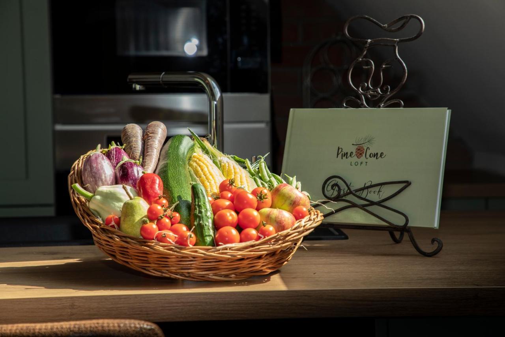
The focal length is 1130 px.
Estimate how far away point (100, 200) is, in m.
1.654
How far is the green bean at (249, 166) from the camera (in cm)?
183.5
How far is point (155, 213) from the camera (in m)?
1.602
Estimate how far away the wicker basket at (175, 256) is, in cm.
160.3
